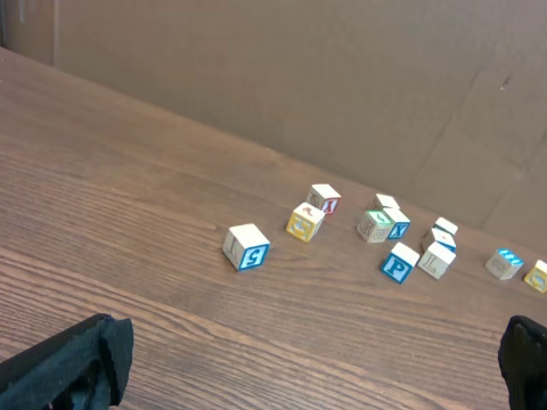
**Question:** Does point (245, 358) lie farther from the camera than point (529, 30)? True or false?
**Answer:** false

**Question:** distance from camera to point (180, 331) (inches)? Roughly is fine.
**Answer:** 11 in

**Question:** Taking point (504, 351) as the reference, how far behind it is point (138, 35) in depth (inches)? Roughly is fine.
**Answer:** 20 in

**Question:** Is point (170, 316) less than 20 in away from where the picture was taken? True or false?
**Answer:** true

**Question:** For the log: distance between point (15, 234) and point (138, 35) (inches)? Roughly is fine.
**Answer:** 16 in

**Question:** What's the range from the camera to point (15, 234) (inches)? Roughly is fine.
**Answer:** 12 in

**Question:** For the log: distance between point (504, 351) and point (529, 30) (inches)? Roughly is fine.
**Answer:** 22 in

